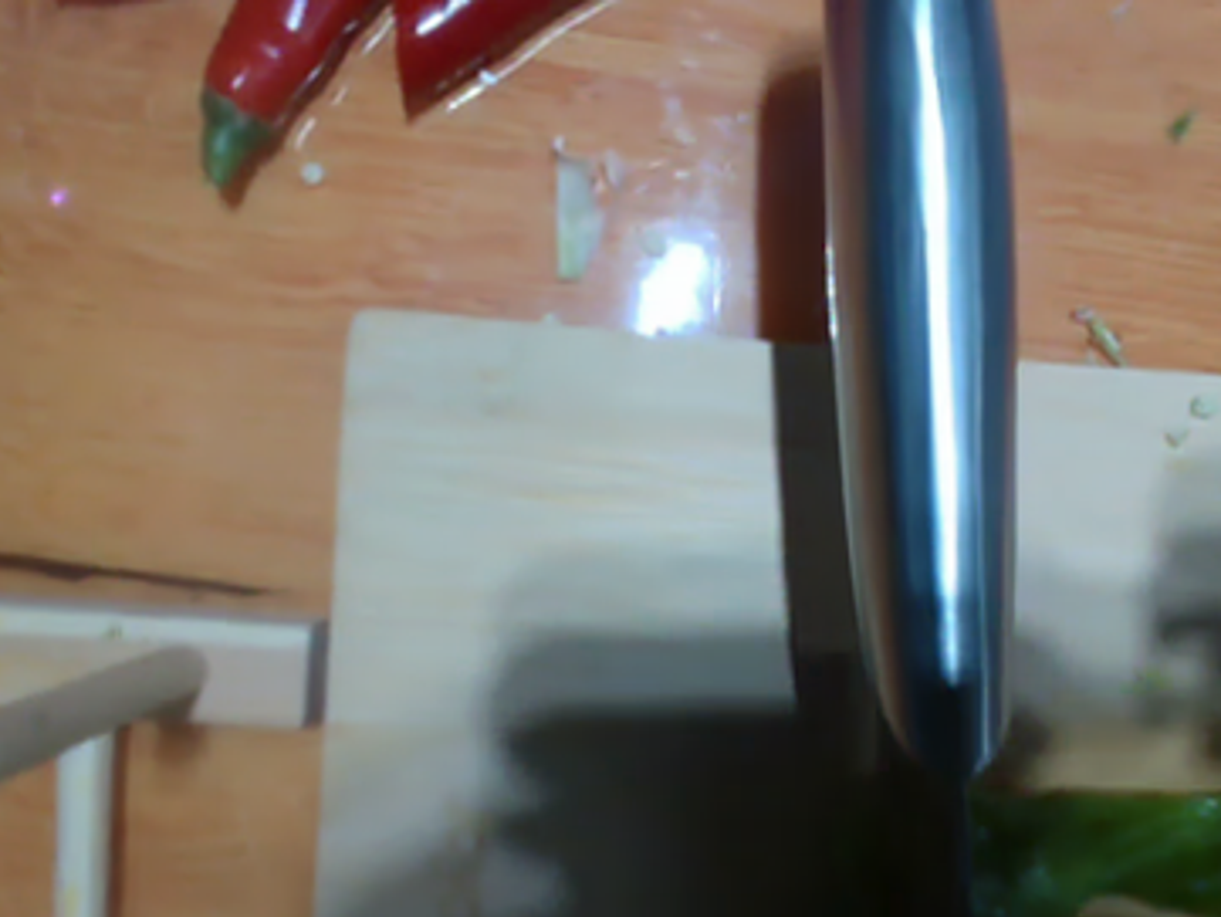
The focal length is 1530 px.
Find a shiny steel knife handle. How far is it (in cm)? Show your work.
Position in the image: (918, 153)
Opposite edges: (840, 389), (1012, 389)
Span in pixels = 1012 - 840 = 172 px
Physical span ≈ 1.9 cm
Distance from the camera = focal length · physical span / span in pixels = 1530 · 1.9 / 172 = 16.9 cm
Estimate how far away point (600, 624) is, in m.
0.269
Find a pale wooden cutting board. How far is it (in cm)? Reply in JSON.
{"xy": [573, 807], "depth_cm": 27.1}
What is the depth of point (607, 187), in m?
0.280
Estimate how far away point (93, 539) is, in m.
0.283
